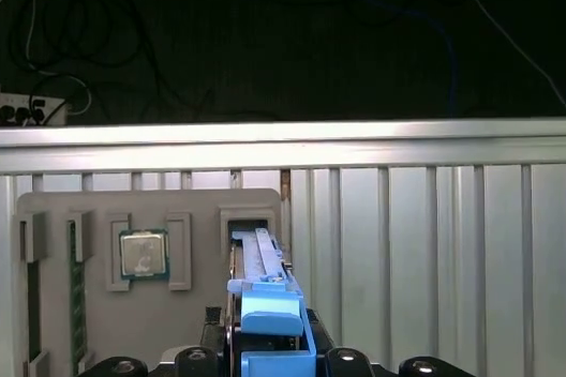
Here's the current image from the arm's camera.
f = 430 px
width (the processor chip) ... 35 mm
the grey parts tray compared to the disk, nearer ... The disk
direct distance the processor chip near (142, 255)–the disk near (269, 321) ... 209 mm
